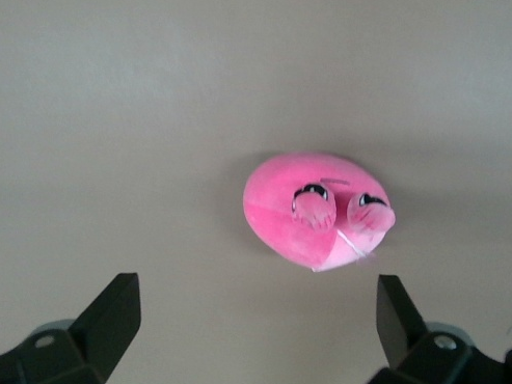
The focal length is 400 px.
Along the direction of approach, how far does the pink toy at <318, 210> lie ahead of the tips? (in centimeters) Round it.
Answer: 24 cm
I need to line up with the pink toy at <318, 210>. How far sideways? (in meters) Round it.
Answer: 0.05 m right
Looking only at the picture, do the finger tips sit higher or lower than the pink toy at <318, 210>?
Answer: lower
